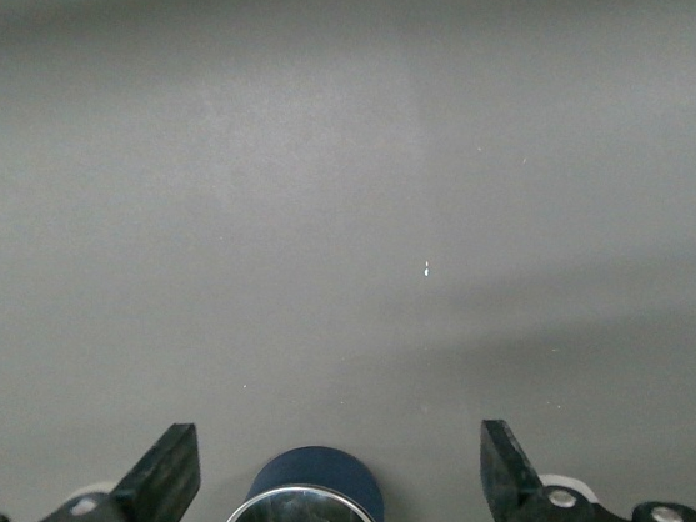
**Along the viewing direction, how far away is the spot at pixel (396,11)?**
That's 18.7 in.

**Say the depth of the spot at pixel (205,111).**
That's 20.0 in.

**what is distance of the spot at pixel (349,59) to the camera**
About 19.1 in from the camera.

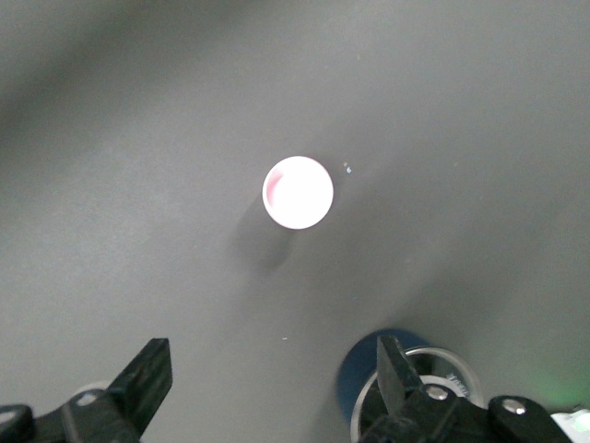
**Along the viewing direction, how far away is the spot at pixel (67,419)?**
That's 3.8 in.

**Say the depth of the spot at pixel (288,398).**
That's 19.0 in.

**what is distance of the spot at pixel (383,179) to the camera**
About 19.4 in from the camera.

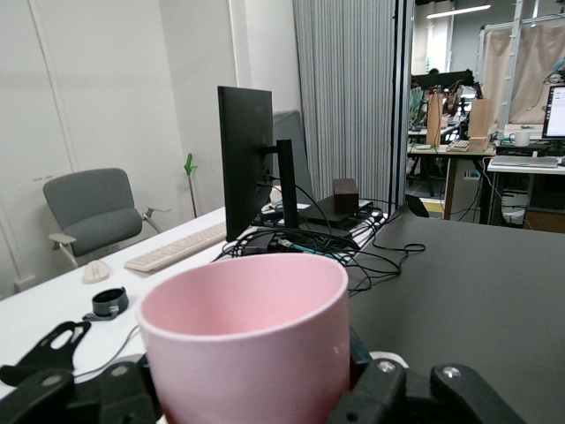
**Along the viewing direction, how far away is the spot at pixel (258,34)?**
That's 84.3 in.

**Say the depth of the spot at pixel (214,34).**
That's 85.4 in.

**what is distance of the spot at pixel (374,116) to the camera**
About 91.2 in from the camera.

